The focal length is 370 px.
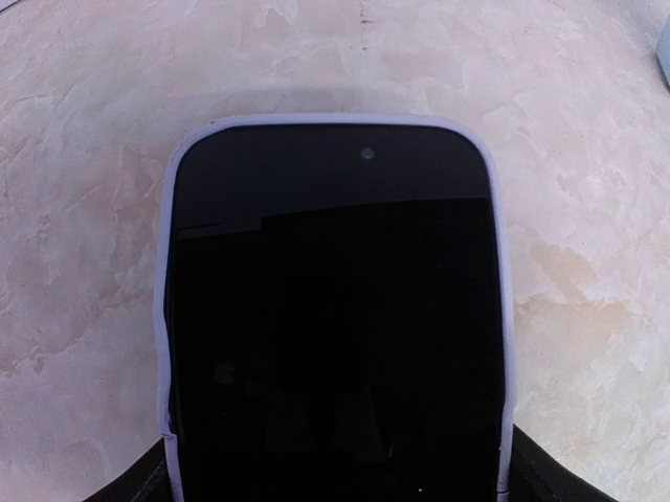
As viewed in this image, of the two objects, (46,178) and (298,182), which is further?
(46,178)

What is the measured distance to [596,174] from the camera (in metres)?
0.115

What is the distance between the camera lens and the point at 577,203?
11.3 centimetres

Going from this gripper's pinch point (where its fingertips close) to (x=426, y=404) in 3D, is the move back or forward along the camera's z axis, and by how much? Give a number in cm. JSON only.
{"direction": "back", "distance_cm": 2.7}

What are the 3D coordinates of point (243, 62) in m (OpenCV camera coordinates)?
(-0.034, -0.070, 0.122)

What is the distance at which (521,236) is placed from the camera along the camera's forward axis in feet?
0.361

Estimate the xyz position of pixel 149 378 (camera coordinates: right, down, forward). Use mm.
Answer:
(-58, 39, 100)

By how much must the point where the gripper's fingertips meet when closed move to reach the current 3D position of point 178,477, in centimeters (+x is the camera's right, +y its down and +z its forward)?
(-3.4, -0.4, -3.3)

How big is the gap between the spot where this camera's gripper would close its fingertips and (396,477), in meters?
0.033

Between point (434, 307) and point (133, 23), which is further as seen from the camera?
point (133, 23)

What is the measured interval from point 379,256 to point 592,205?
9.6 centimetres

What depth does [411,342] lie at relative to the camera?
0.070m

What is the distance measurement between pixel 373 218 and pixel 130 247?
0.268ft

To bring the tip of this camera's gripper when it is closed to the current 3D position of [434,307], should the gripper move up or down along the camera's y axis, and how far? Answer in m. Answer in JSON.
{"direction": "up", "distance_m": 0.039}

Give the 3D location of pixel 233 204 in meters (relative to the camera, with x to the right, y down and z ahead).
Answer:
(-0.021, -0.010, 0.075)

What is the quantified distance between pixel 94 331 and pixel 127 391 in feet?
0.075

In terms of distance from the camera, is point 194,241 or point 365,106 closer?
point 194,241

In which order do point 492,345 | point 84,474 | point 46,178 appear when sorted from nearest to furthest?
point 492,345 → point 84,474 → point 46,178

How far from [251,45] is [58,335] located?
5.04 inches

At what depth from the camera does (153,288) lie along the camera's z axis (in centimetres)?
10.5

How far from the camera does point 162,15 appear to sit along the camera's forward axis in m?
0.129

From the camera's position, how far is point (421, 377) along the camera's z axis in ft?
0.224

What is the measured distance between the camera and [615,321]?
10.4cm

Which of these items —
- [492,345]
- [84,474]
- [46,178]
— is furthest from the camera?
[46,178]

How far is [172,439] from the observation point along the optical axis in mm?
63

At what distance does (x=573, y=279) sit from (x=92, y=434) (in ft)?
0.560

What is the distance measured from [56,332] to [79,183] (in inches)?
2.15
